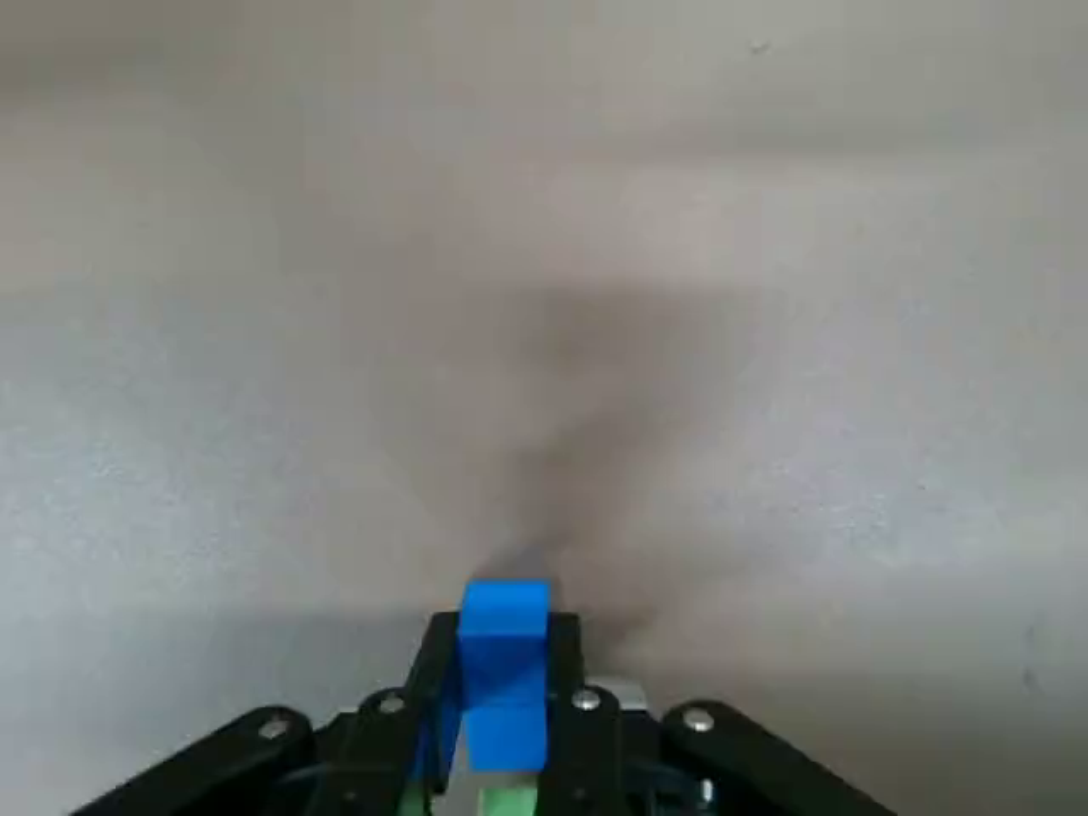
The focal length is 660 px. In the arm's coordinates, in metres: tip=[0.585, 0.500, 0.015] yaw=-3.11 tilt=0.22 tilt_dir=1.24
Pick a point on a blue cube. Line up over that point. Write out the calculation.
Blue cube: pixel (505, 655)
Spot straight below the gripper: (510, 641)
Gap right in the image ≈ 0.001 m
Gap up in the image ≈ 0.012 m (measured in the arm's xy plane; from this camera angle, the point appears below the landing spot)
Image right, in the arm's axes = (cos(yaw), sin(yaw)) = (cos(-3.11), sin(-3.11)) = (-1.000, -0.032)
Image up, in the arm's axes = (-sin(yaw), cos(yaw)) = (0.032, -1.000)
Move = gap right × image right + gap up × image up = 0.001 × (-1.000, -0.032) + 0.012 × (0.032, -1.000) = (-0.001, -0.012) m
Goal = tip + move = (0.585, 0.500) + (-0.001, -0.012) = (0.584, 0.488) m
Distance to move = √((-0.001)² + (-0.012)²) = 0.012 m
Lined up to begin with (within 0.02 m)? 0.012 < 0.02, so yes
